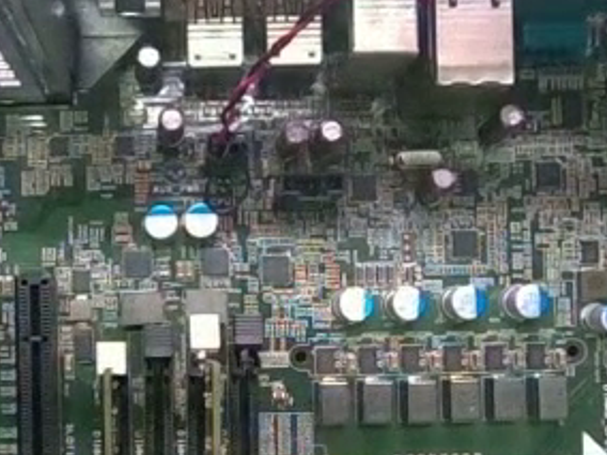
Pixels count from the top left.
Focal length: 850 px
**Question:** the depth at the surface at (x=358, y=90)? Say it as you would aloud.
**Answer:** two hundred thirteen millimetres

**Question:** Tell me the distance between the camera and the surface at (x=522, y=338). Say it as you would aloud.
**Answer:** two hundred fifteen millimetres

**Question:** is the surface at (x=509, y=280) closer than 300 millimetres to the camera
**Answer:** yes

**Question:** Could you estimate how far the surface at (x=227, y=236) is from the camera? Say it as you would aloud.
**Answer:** two hundred seven millimetres

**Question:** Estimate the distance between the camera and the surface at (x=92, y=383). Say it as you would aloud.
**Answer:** one hundred ninety-seven millimetres

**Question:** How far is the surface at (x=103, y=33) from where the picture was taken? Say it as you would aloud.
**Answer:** two hundred two millimetres

